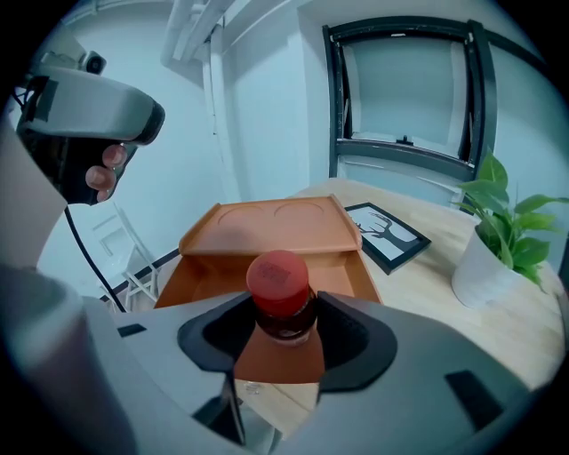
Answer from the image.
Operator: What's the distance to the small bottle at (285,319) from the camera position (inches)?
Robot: 3.3 in.
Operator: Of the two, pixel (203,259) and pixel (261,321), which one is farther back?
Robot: Pixel (203,259).
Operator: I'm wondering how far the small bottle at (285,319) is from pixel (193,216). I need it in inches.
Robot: 62.5 in.
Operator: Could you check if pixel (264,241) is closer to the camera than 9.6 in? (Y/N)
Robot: Y.
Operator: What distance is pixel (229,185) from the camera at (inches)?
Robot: 43.4 in.
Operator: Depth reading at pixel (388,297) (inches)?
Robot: 5.8 in.
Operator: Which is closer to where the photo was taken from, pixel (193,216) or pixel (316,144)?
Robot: Pixel (316,144).
